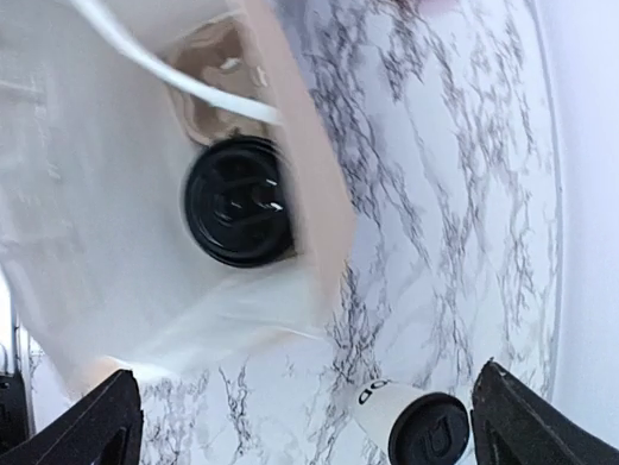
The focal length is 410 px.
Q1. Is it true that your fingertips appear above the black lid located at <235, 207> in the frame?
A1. No.

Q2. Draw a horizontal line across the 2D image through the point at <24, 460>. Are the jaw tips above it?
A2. Yes.

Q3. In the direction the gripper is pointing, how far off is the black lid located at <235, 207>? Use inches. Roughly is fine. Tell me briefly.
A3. Something like 7 inches.

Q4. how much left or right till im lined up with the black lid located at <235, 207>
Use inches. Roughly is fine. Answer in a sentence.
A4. I'd say 2 inches left.

